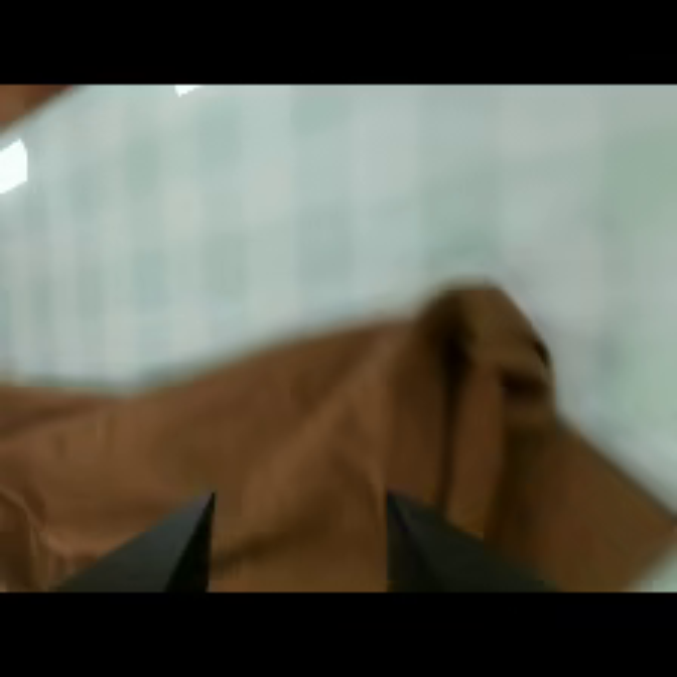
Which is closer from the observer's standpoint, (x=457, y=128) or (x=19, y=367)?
(x=457, y=128)

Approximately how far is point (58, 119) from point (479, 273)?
367 mm

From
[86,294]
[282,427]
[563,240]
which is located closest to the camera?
[563,240]

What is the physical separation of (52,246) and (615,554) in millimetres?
456

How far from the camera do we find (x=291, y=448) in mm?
359

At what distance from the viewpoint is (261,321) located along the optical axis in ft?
1.278

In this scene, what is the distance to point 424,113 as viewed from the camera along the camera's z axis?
0.302 meters

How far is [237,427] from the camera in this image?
15.35 inches

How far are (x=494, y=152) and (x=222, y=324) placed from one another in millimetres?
191

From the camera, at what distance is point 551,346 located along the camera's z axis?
275 millimetres

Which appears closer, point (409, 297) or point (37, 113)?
point (409, 297)

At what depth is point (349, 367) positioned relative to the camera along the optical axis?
0.343m

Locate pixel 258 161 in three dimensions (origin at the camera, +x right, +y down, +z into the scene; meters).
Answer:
(-0.019, -0.117, 0.377)

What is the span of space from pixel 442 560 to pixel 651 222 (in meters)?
0.164

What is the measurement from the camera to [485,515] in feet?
0.954

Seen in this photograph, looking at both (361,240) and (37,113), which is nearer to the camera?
(361,240)

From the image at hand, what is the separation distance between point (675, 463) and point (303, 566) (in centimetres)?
18.4

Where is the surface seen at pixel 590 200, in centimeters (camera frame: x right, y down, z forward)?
(11.0, -6.5, 25.7)

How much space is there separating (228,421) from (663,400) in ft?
0.737

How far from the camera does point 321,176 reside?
0.346 metres

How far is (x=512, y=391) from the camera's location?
28.7cm

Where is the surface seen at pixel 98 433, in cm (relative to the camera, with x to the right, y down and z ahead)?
(-13.3, 3.9, 47.0)

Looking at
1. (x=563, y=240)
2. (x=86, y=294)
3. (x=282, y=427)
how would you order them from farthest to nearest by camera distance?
1. (x=86, y=294)
2. (x=282, y=427)
3. (x=563, y=240)
